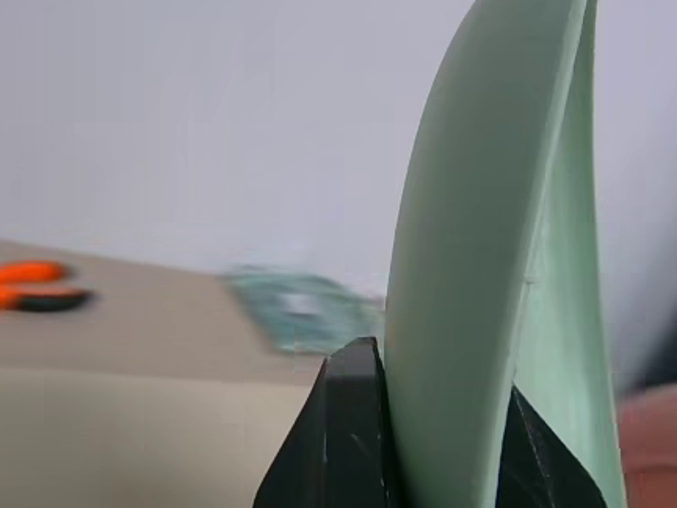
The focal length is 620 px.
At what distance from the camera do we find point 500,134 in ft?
0.22

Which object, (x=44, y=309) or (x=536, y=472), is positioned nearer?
(x=536, y=472)

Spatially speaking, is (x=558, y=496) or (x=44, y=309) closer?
(x=558, y=496)

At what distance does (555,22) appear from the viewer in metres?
0.07

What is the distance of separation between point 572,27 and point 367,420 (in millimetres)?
47

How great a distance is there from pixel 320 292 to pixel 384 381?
628 mm

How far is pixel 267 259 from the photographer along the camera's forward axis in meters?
0.71

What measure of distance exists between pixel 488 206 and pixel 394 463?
29 mm

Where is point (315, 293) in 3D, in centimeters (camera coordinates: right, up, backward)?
(-2.5, -4.5, -69.1)

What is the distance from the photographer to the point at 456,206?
68mm

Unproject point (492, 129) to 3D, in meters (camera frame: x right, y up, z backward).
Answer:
(0.017, 0.013, -0.067)

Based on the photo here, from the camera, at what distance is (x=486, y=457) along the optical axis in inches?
2.28

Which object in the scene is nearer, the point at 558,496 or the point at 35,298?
the point at 558,496

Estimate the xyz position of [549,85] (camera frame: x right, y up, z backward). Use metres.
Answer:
(0.021, 0.017, -0.064)

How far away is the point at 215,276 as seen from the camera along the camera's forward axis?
0.68 meters

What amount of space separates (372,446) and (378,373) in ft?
0.04

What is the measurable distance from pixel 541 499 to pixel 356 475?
0.02 m

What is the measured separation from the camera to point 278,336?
1.957ft

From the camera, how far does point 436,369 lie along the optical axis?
64mm

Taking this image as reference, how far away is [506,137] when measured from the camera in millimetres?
65

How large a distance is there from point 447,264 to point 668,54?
888 millimetres
